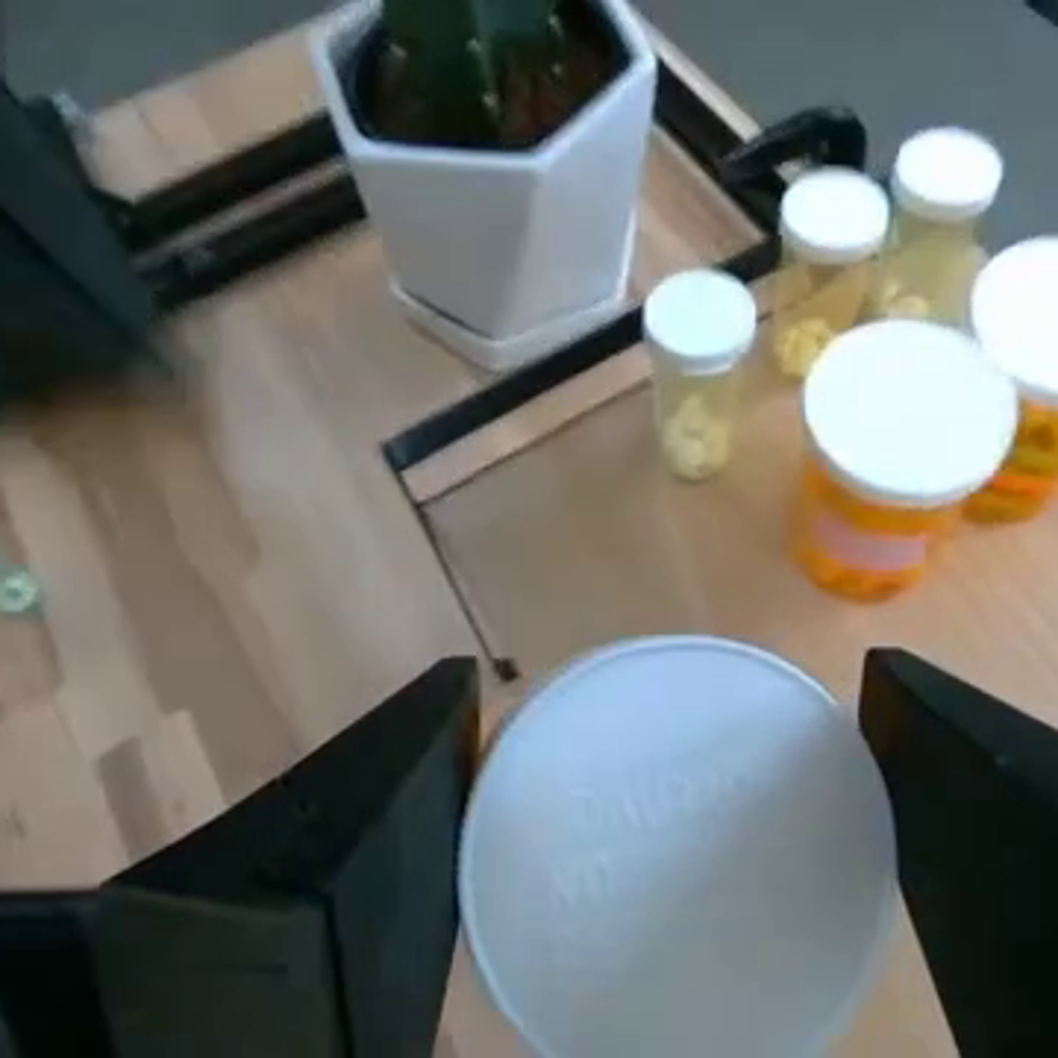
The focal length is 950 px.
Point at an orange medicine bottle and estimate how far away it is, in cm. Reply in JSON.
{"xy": [912, 407], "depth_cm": 20.4}
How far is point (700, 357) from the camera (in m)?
0.221
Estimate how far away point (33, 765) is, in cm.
40.4
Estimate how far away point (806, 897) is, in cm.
9.1
